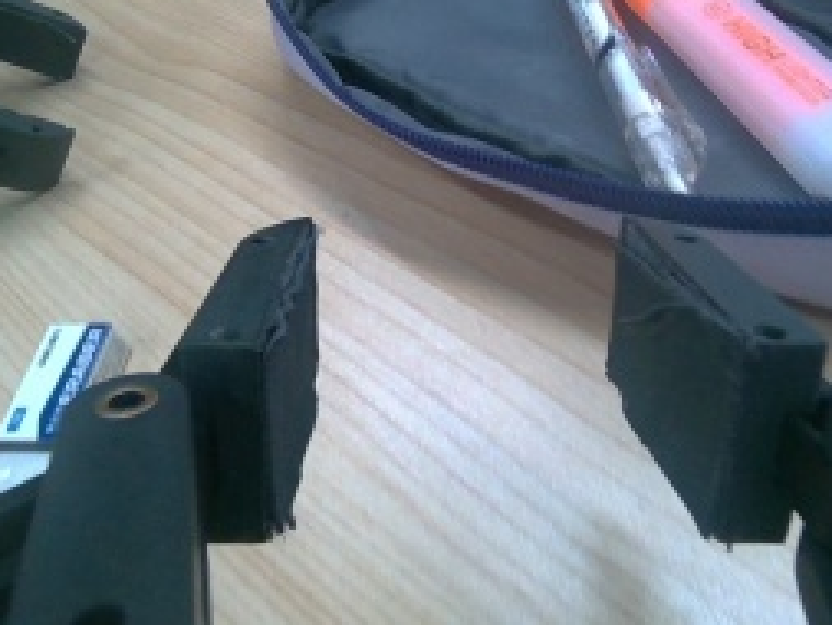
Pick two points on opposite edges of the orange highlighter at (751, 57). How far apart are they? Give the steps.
Real span ≈ 2.4 cm
Opposite edges: (719, 97), (779, 23)
Span in the image = √((779 - 719)² + (97 - 23)²) = 95 px
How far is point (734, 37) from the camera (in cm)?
18.4
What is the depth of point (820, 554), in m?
0.067
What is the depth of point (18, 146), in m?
0.210
